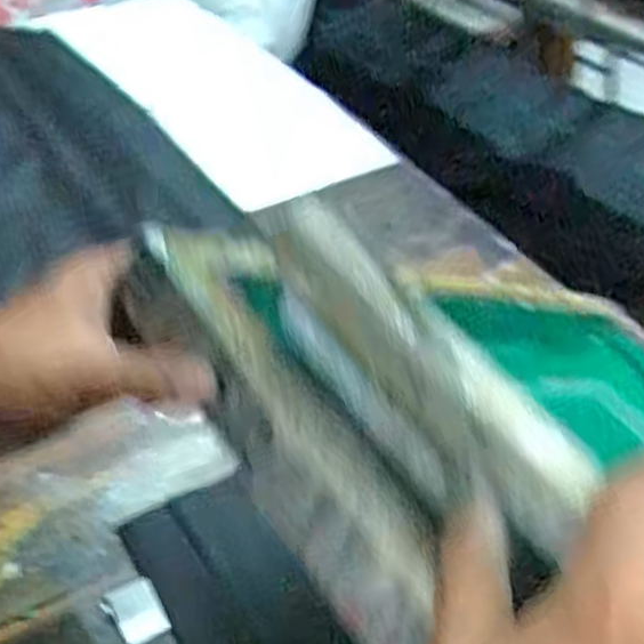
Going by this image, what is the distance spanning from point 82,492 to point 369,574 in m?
0.359

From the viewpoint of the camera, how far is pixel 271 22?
1344 mm

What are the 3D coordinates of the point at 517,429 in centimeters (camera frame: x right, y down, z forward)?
(5.9, 3.4, 24.8)

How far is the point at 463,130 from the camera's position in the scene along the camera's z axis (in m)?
1.643

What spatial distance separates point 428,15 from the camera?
4.684 ft

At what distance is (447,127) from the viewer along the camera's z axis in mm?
1627

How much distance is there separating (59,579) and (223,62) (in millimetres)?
1033

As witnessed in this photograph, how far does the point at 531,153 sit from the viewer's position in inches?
68.13

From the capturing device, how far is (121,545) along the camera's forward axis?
0.543 m

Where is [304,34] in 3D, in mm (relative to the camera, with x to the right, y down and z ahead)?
(-37, -479, 1410)

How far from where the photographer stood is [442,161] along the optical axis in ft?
5.492

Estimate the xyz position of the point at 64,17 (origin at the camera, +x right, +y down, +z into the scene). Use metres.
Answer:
(-0.378, -0.438, 1.174)

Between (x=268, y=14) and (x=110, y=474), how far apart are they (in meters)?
0.954

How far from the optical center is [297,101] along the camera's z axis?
1.516 meters

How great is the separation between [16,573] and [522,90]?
4.840 ft

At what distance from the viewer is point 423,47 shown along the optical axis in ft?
4.873

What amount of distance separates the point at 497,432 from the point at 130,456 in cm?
40.8

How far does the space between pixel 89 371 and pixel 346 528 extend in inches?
5.34
